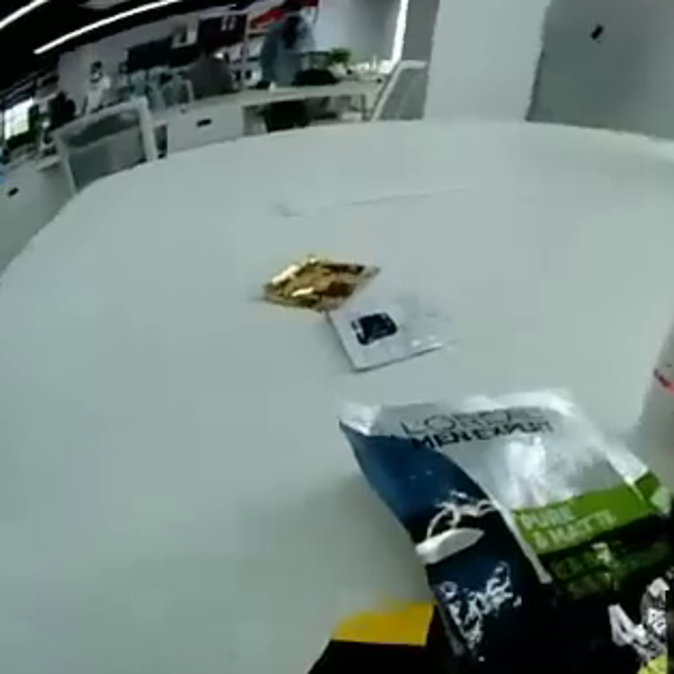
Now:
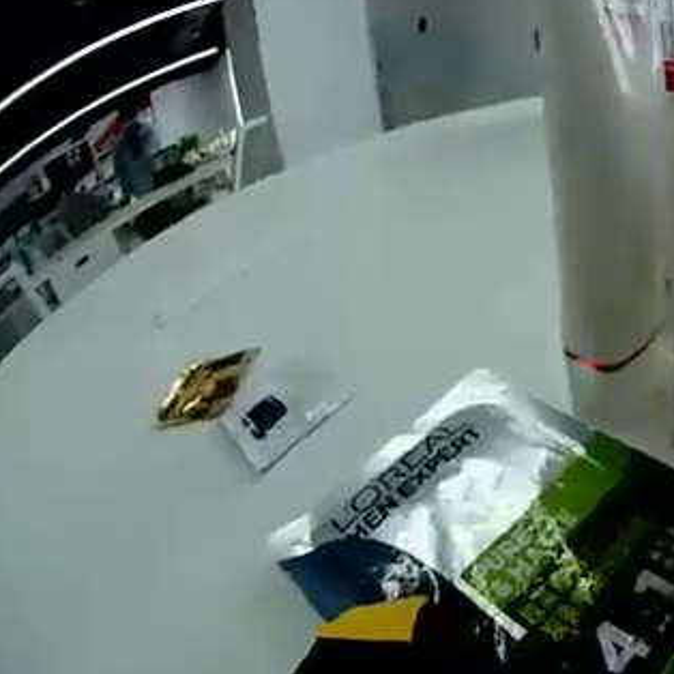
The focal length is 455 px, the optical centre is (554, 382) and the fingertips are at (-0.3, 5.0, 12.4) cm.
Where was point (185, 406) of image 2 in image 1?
[295, 291]
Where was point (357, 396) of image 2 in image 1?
[458, 344]
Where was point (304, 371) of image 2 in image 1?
[422, 305]
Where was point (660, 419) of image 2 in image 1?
out of view
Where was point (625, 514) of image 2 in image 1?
[652, 538]
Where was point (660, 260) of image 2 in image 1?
out of view
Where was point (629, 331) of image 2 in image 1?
out of view
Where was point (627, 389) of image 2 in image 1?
out of view
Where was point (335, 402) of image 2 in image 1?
[442, 341]
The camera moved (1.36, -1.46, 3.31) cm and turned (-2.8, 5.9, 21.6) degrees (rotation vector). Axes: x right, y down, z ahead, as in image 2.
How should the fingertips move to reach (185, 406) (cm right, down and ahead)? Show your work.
Same point in image 1: (295, 291)
Lens distortion: too large to triangulate
Depth by eye: about 20.4 cm
Right of the camera: about -21.9 cm
Down from the camera: about 1.5 cm
Offset = (right, down, depth) - fingertips = (-21.9, 1.5, 20.4) - (-0.3, 5.0, 12.4) = (-21.6, -3.5, 8.0) cm
Would the fingertips close on that exact spot? no
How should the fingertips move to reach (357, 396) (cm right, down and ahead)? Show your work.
Same point in image 1: (458, 344)
Lens distortion: too large to triangulate
Depth by eye: about 20.0 cm
Right of the camera: about -9.3 cm
Down from the camera: about 0.6 cm
Offset = (right, down, depth) - fingertips = (-9.3, 0.6, 20.0) - (-0.3, 5.0, 12.4) = (-9.0, -4.4, 7.6) cm
Would the fingertips close on that exact spot? no
